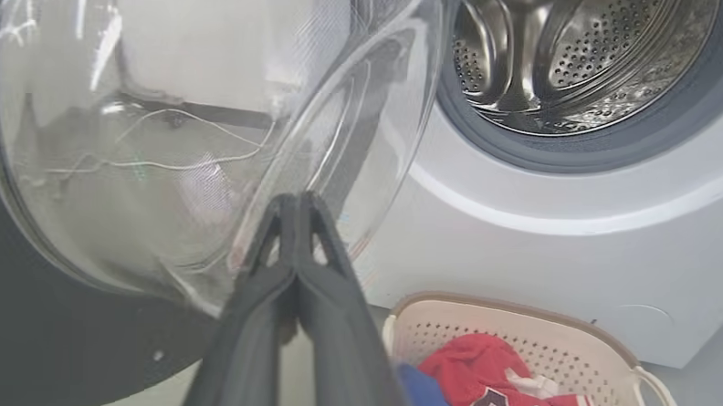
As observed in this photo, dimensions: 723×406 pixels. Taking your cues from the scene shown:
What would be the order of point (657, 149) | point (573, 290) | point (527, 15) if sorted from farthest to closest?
1. point (527, 15)
2. point (573, 290)
3. point (657, 149)

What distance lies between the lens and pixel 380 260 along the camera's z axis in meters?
0.69

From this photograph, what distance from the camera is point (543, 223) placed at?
2.017 feet

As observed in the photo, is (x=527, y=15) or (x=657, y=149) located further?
(x=527, y=15)

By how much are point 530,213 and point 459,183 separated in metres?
0.10

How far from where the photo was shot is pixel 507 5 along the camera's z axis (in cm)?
82.0

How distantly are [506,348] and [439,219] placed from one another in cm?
19.8

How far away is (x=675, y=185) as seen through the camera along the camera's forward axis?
0.57m

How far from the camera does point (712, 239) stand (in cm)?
58.4

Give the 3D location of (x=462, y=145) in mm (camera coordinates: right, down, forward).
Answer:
(125, -73, 576)

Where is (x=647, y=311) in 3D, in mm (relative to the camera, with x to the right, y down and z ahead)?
(398, 151, 667)

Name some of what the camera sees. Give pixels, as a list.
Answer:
- glass bowl (192,87)

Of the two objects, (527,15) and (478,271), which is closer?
(478,271)

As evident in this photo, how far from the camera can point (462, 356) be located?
2.066ft

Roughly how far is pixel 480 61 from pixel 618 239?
43.7cm

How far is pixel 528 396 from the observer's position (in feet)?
1.95

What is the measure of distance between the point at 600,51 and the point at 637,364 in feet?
1.77

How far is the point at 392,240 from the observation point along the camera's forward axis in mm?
657
